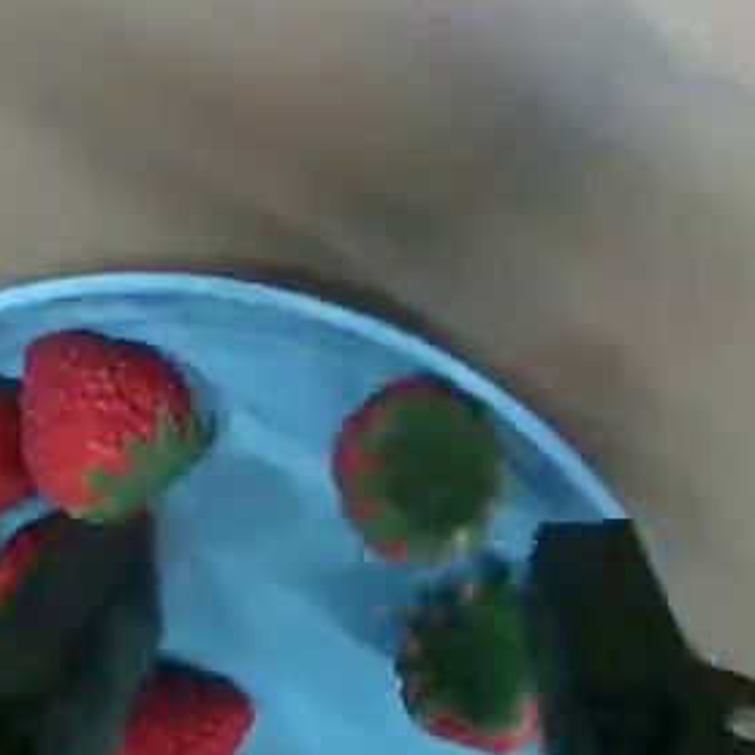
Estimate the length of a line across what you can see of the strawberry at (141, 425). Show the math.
Physical size ≈ 3.3 cm
Edges: (23, 425), (207, 425)
Size in pixels = 207 − 23 = 184 px
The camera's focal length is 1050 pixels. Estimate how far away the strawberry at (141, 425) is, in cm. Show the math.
Distance = focal length × physical size ÷ size in pixels = 1050 × 3.3 ÷ 184 = 18.8 cm
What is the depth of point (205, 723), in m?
0.204
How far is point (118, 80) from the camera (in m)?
0.197
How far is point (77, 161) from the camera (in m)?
0.202
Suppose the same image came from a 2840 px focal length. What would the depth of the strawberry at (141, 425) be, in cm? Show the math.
Distance = focal length × physical size ÷ size in pixels = 2840 × 3.3 ÷ 184 = 50.9 cm
